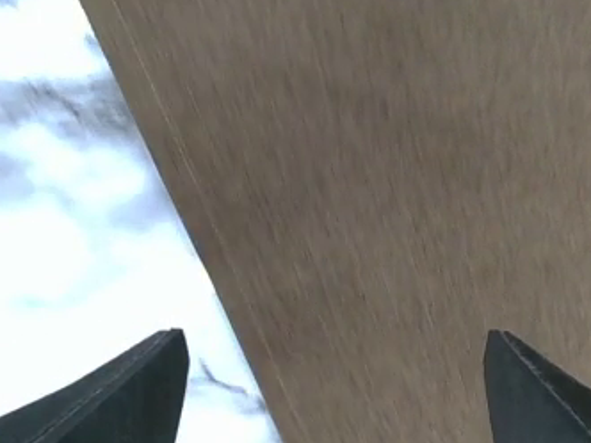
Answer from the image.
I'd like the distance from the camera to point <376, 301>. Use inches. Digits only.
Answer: 8.9
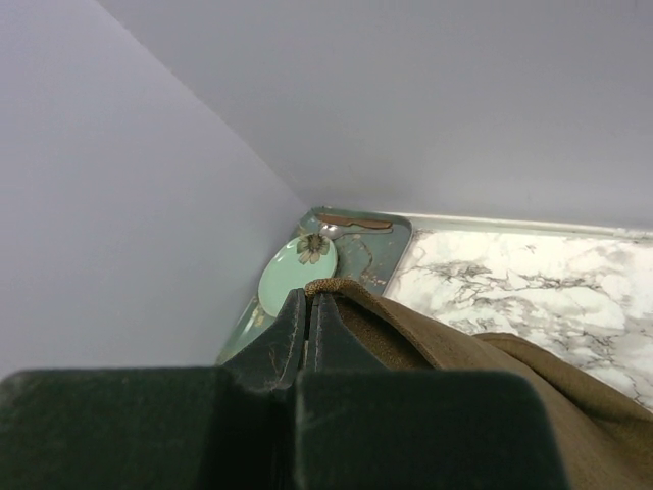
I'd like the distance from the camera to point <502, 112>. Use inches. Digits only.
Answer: 18.6
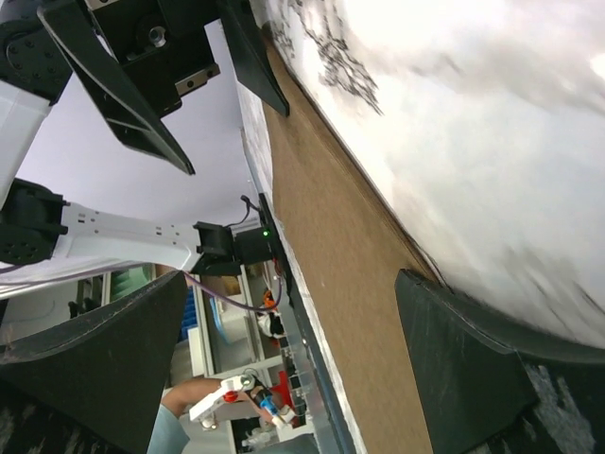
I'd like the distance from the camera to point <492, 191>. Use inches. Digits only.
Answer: 3.6
